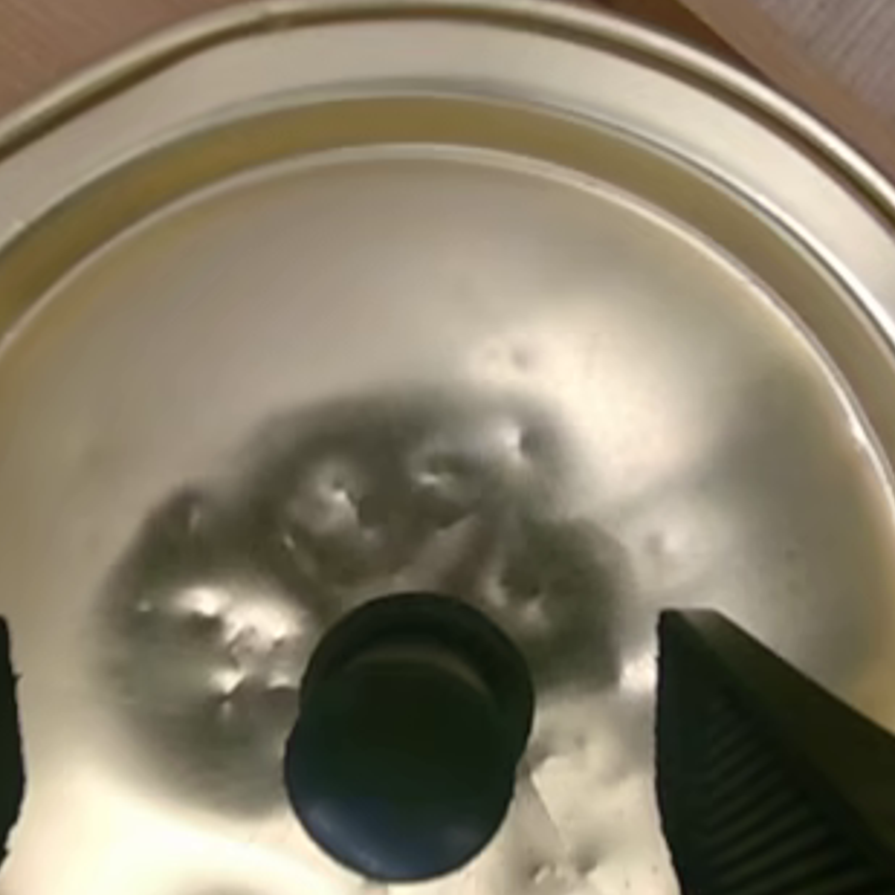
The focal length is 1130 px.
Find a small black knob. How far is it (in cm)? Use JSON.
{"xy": [412, 728], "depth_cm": 11.2}
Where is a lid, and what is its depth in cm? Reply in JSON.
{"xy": [354, 299], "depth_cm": 14.1}
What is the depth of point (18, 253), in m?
0.137
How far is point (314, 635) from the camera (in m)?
0.137
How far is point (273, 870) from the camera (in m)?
0.140
